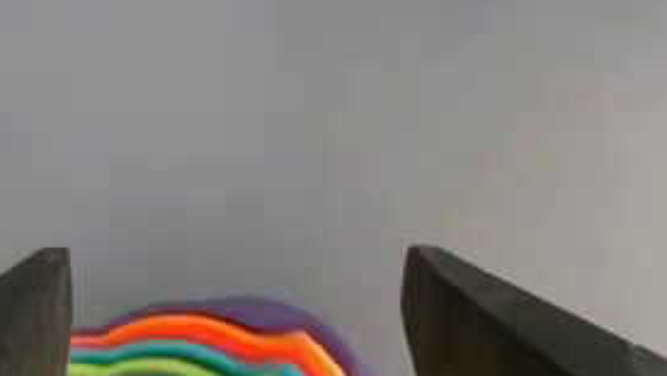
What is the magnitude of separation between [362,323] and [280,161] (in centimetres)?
5.2

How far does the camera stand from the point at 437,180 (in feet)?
0.803

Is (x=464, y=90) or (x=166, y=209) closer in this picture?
(x=166, y=209)

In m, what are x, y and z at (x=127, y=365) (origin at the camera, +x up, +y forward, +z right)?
(-0.048, 0.210, -0.055)

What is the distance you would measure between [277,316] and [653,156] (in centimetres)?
12.6

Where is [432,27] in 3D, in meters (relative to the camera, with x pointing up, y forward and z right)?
(0.049, 0.252, 0.029)

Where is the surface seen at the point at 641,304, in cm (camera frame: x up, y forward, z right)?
(-3.4, 25.5, 8.8)

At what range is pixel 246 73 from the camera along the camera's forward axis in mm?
235

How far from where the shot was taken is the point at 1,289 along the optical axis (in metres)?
0.086

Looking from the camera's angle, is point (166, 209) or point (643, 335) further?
point (643, 335)

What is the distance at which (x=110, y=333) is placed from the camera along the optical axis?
8.39 inches

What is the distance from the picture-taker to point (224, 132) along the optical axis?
23.1cm

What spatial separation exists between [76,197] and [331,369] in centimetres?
8.6

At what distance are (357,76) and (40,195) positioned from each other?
0.328 feet

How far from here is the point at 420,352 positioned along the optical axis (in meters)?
0.107

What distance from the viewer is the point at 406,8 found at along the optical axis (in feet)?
0.822

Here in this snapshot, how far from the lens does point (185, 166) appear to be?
0.227m

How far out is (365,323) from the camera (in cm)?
23.3

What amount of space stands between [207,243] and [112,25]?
0.070 m

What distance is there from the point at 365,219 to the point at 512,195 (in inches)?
1.80
